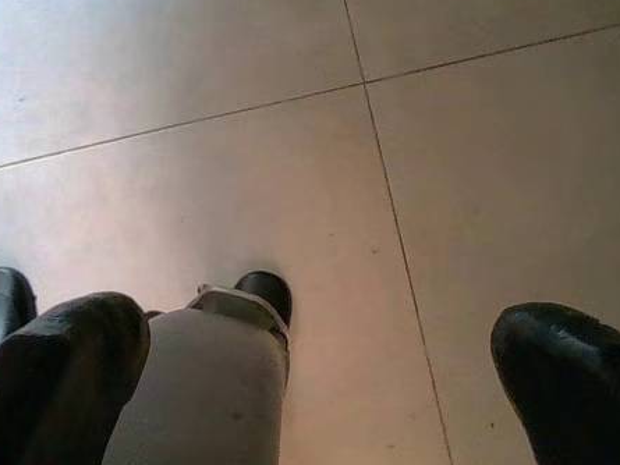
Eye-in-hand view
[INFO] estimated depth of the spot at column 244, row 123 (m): 0.602
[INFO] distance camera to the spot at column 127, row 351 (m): 0.094
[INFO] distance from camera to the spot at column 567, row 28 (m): 0.624
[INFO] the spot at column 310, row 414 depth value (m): 0.599
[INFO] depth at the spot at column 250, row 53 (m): 0.604
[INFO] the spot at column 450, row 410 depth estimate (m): 0.606
